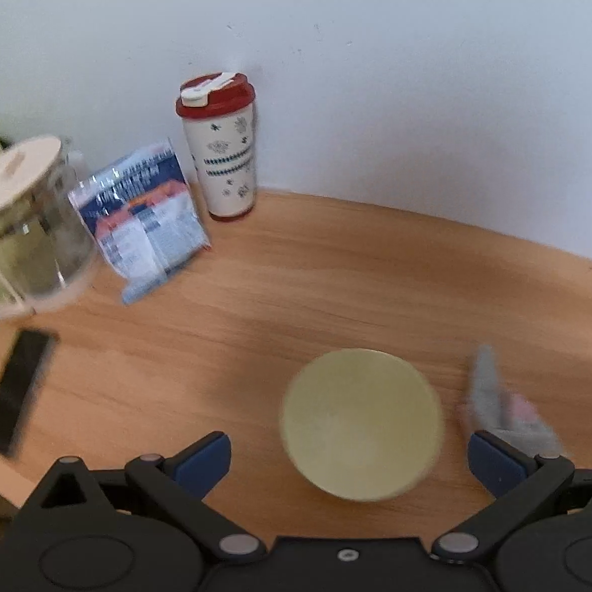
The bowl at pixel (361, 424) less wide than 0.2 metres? yes
